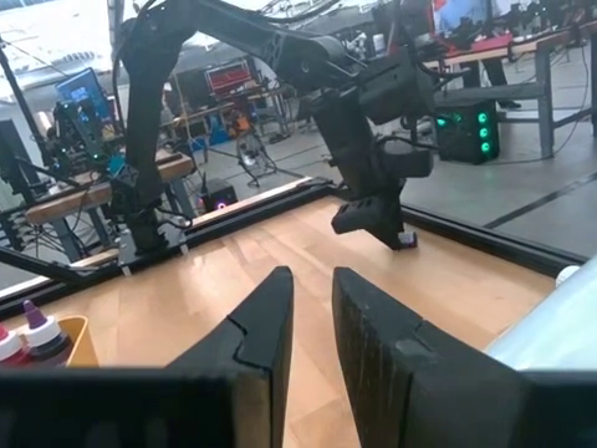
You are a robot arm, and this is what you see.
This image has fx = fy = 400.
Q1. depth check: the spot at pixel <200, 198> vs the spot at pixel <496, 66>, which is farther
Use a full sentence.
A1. Given the spot at pixel <200, 198> and the spot at pixel <496, 66>, the farther one from the lens is the spot at pixel <496, 66>.

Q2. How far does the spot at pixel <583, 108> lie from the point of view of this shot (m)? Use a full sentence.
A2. The spot at pixel <583, 108> appears at a camera distance of 3.57 m.

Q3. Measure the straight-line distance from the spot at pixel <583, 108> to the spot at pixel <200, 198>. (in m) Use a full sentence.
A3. The distance separating the spot at pixel <583, 108> and the spot at pixel <200, 198> is roughly 3.34 m.

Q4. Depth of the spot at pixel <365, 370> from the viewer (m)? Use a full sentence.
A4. The spot at pixel <365, 370> appears at a camera distance of 0.08 m.

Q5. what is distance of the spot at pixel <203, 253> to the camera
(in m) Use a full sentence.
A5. The scene depth at the spot at pixel <203, 253> is 0.71 m.

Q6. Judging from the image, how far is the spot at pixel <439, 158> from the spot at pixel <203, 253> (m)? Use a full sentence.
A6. In the real scene, the spot at pixel <439, 158> and the spot at pixel <203, 253> are separated by 3.48 m, point to point.

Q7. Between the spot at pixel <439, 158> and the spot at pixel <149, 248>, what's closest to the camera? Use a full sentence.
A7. The nearer to the camera, of the spot at pixel <439, 158> and the spot at pixel <149, 248>, is the spot at pixel <149, 248>.

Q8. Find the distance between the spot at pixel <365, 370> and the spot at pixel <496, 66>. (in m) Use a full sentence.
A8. The distance separating the spot at pixel <365, 370> and the spot at pixel <496, 66> is roughly 4.16 m.

